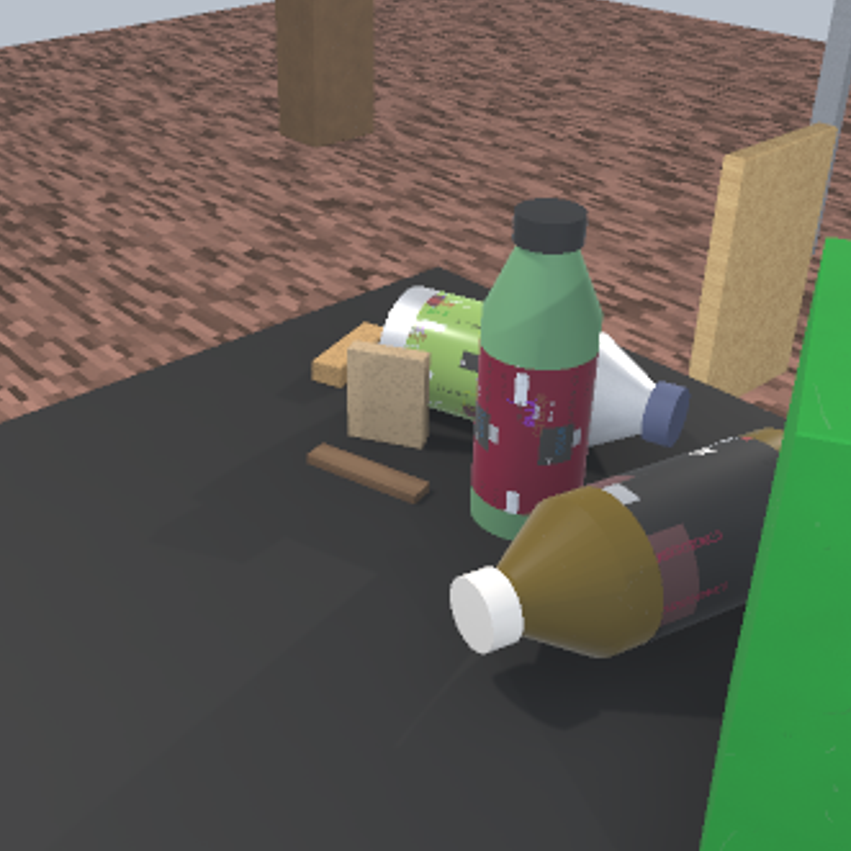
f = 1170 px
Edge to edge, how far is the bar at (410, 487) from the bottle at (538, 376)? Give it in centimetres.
2.1 cm.
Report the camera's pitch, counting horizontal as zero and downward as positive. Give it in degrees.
31°.
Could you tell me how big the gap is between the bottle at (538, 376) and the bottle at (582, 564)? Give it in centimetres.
2.6 cm.
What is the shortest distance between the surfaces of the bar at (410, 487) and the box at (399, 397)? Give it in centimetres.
1.9 cm.
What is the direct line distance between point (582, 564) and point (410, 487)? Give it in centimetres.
14.4 cm.
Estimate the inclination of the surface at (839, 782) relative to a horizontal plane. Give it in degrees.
90°.
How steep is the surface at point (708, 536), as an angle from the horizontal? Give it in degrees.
48°.
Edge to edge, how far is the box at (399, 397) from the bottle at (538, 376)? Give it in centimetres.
4.4 cm.
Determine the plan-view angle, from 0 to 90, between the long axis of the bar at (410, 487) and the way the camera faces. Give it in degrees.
59°.
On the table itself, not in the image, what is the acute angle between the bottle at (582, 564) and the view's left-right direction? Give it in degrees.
31°.
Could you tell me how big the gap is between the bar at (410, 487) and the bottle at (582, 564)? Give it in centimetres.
8.3 cm.
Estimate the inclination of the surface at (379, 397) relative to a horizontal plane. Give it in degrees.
90°.
